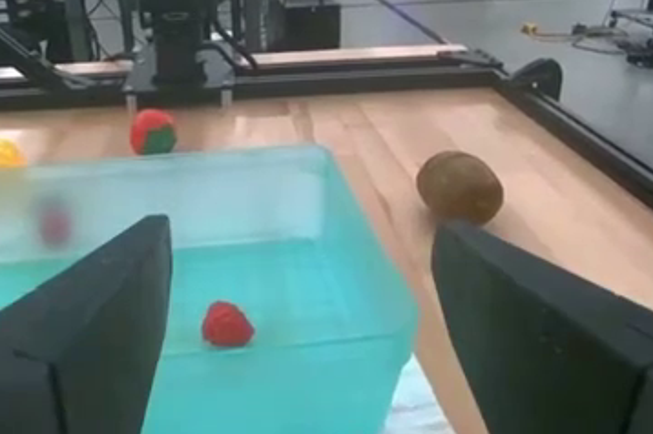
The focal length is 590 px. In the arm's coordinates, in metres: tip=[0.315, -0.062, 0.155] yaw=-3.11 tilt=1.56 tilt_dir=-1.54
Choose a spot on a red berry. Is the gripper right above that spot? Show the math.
Red berry: at (228, 330)
Going straight down, the gripper lands: below the image
Error right in the image ≈ -0.021 m
Error up in the image ≈ 0.163 m
Image right, in the arm's axes = (cos(yaw), sin(yaw)) = (cos(-3.11), sin(-3.11)) = (-1.000, -0.032)
Image up, in the arm's axes = (-sin(yaw), cos(yaw)) = (0.032, -1.000)
Move = error right × image right + error up × image up = -0.021 × (-1.000, -0.032) + 0.163 × (0.032, -1.000) = (0.026, -0.162) m
New position = tip + move = (0.315, -0.062) + (0.026, -0.162) = (0.341, -0.224) m
Length of the move = √(0.026² + (-0.162)²) = 0.164 m
Lined up (within 0.02 m)? 0.164 ≥ 0.02, so no
